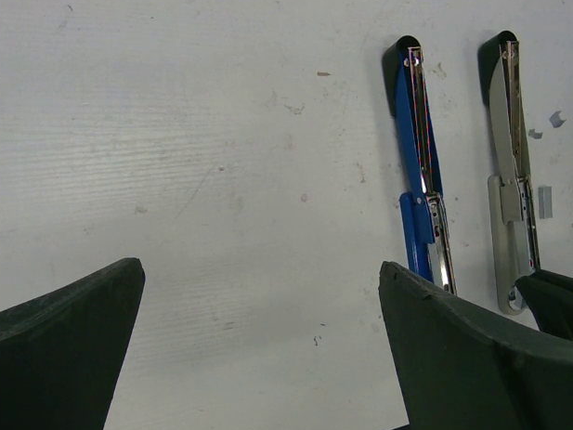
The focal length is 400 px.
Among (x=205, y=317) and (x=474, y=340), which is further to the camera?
(x=205, y=317)

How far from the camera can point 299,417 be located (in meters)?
0.365

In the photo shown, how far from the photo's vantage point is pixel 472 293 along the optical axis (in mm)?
426

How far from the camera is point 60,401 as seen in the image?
0.298 ft

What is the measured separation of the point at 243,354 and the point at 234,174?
154 mm

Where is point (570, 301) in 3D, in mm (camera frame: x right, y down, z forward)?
(200, 61, 286)

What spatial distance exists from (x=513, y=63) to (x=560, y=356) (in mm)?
407

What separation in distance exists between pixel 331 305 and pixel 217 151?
171 millimetres

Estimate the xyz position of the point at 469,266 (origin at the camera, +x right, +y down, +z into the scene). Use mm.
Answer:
(190, 53, 423)

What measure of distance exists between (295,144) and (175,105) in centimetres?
10.5

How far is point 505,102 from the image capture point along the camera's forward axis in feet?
1.300

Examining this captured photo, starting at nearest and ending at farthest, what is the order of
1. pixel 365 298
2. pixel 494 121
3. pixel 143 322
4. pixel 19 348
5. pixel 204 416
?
pixel 19 348
pixel 143 322
pixel 204 416
pixel 365 298
pixel 494 121

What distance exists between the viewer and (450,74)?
15.88 inches

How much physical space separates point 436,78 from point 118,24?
0.951ft

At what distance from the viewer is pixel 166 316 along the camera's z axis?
0.320 m

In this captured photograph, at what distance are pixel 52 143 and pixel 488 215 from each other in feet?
1.349

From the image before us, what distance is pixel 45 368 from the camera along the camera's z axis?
85 millimetres

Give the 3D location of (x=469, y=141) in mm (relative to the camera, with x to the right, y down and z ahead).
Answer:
(186, -74, 415)

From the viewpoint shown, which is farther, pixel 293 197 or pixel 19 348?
pixel 293 197

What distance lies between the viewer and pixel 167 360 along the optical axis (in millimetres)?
321

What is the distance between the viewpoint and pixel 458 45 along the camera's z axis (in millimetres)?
405

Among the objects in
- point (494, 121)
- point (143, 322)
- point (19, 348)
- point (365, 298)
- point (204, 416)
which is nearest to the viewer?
point (19, 348)

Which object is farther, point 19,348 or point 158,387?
point 158,387
